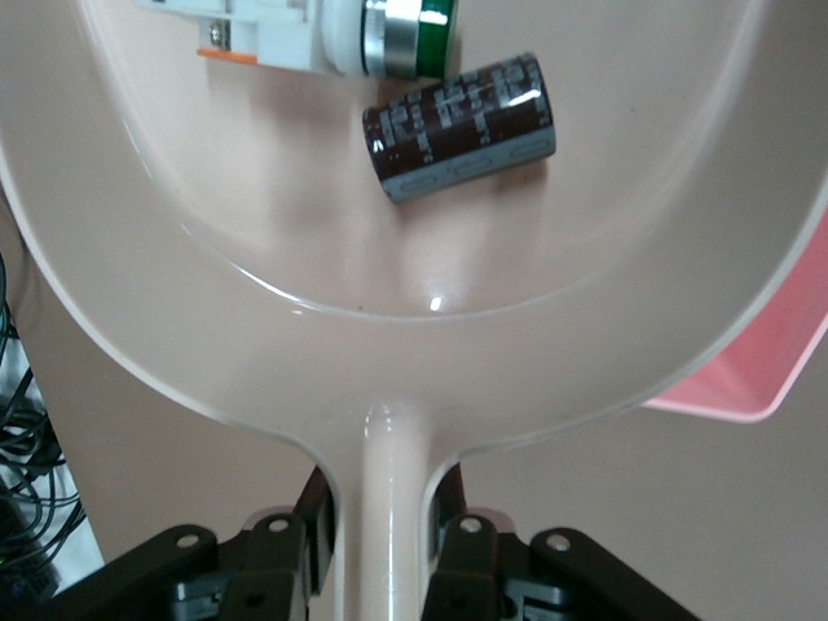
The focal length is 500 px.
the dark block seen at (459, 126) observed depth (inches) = 6.3
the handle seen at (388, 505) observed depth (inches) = 5.1
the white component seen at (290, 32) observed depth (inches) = 5.8
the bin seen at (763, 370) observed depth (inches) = 11.1
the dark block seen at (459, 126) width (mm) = 31
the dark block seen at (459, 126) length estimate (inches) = 2.3
